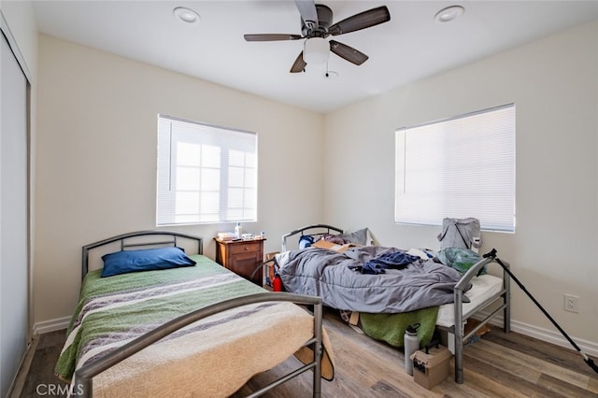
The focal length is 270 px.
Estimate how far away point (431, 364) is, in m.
1.82
